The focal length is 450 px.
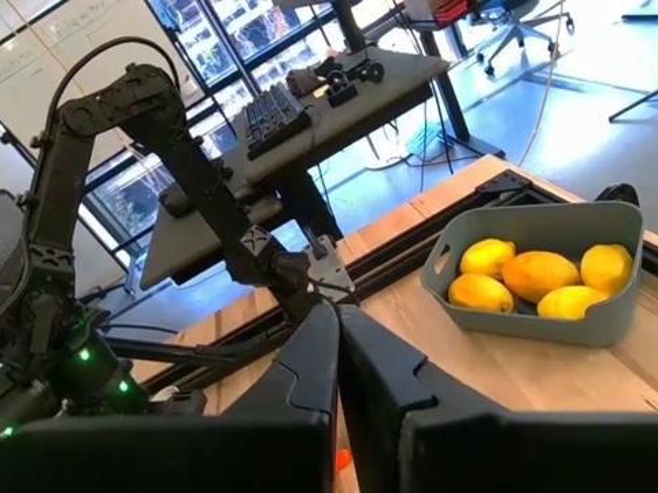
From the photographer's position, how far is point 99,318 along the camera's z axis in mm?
427

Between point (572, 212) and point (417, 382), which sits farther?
point (572, 212)

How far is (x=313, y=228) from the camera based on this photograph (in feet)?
3.085

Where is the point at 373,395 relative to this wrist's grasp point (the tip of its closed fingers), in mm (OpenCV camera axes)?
(4, 6, -36)

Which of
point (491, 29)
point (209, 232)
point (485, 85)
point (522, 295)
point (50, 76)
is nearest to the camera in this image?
point (522, 295)

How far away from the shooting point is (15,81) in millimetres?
2680

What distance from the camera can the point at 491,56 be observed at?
342.0 centimetres

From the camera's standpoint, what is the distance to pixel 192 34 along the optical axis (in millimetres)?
3030

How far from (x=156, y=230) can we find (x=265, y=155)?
1.385ft

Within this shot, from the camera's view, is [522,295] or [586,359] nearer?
[586,359]

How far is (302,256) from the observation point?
0.632m

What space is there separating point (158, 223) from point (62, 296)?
33.22 inches

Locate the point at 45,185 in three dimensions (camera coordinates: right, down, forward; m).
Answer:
(-0.267, -0.058, 0.400)

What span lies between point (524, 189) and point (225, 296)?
2052 mm

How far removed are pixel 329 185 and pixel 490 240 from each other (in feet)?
8.502

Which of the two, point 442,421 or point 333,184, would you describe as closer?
point 442,421

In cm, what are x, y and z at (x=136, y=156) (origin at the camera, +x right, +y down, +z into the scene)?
(-139.3, -64.9, 311.3)

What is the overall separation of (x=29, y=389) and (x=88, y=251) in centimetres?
322.7

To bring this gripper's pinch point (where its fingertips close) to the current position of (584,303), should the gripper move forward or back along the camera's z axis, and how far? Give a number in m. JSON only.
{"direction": "forward", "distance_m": 0.321}

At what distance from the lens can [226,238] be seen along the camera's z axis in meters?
0.579

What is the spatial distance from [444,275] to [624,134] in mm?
2060

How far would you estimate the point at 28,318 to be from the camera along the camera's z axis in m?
0.364

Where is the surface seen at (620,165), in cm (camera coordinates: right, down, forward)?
(124.9, -35.1, 197.5)

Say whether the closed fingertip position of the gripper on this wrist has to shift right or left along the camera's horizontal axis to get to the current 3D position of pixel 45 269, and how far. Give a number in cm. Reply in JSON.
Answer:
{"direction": "left", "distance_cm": 25.8}

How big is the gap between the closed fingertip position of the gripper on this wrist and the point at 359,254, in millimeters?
634

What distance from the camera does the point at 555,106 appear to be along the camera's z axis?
8.585 feet

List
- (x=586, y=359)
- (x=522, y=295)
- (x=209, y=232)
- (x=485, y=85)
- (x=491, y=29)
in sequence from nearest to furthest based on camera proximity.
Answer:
(x=586, y=359) → (x=522, y=295) → (x=209, y=232) → (x=485, y=85) → (x=491, y=29)
